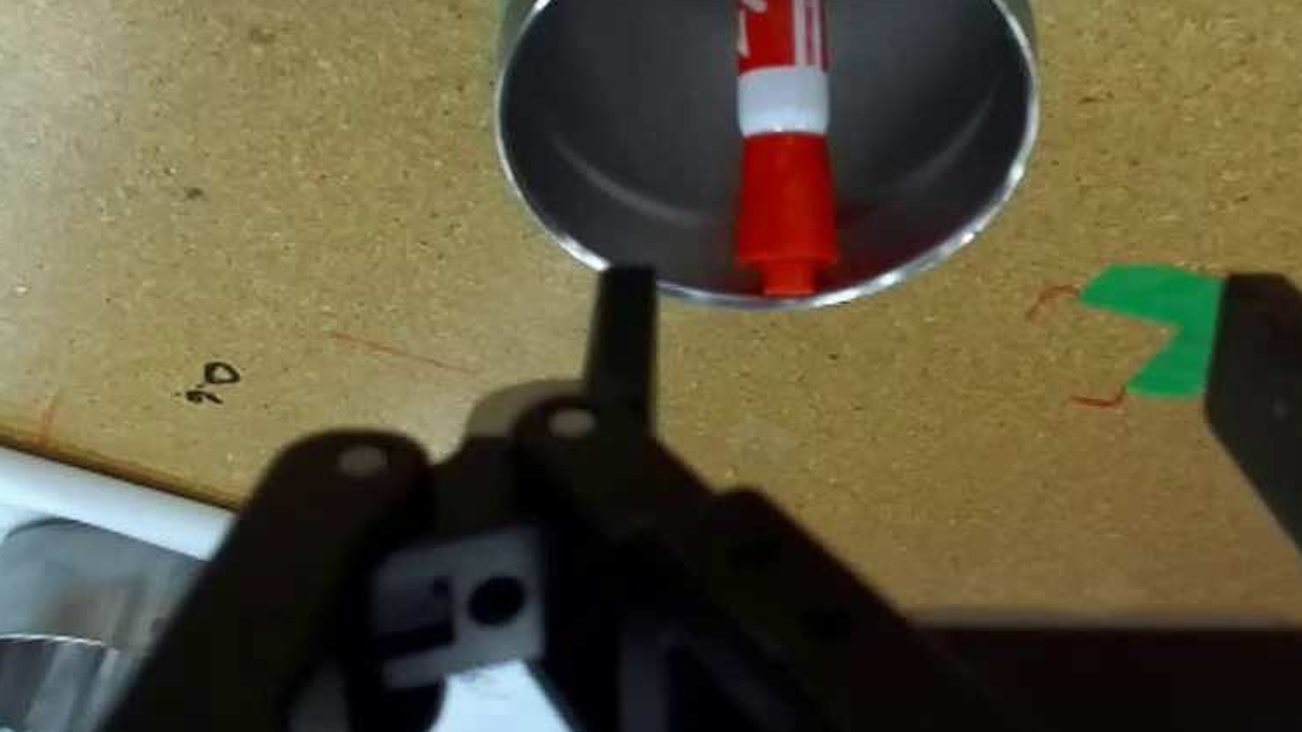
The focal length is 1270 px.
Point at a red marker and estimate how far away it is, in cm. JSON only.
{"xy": [785, 214], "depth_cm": 22.1}
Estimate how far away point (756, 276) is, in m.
0.234
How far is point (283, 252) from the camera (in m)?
0.400
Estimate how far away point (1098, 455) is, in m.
0.465
